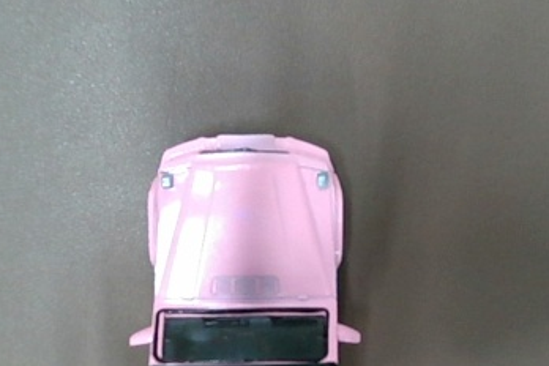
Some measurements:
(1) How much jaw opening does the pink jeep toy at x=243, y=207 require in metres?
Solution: 0.048
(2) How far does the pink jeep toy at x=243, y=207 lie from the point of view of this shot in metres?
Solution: 0.149
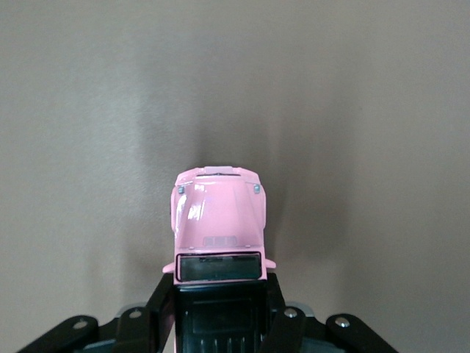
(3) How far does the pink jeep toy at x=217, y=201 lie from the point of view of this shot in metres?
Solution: 0.145
